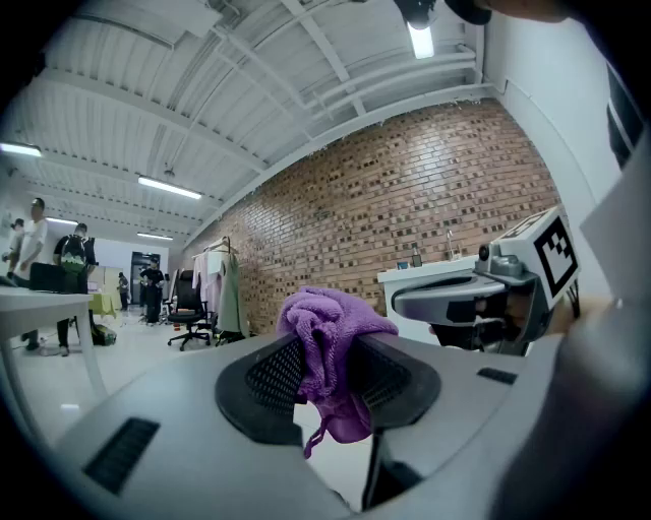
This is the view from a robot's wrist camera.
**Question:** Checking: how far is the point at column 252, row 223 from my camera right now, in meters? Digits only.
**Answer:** 2.28

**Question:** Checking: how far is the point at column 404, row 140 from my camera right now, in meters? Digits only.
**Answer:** 1.25

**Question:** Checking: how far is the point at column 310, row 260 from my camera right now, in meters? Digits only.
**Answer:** 1.66

